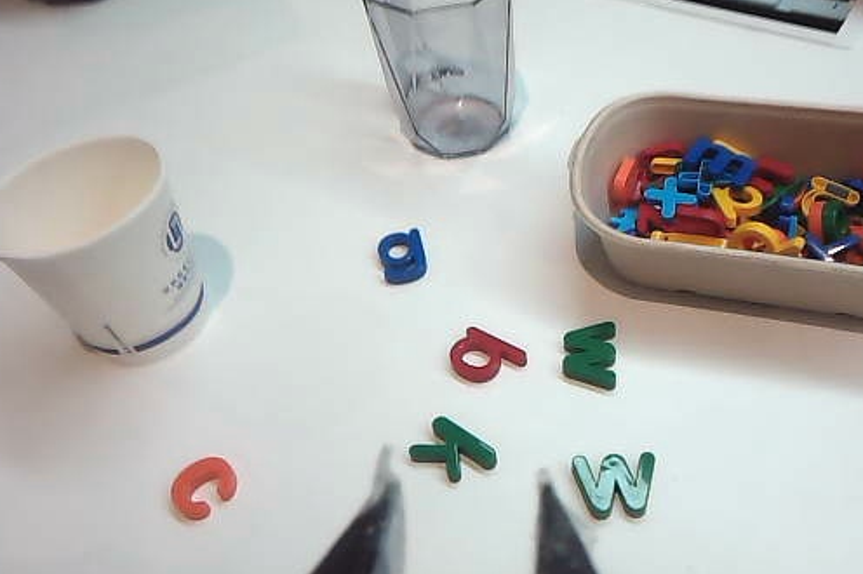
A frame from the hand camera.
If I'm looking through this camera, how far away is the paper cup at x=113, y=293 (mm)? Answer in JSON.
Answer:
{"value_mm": 329}
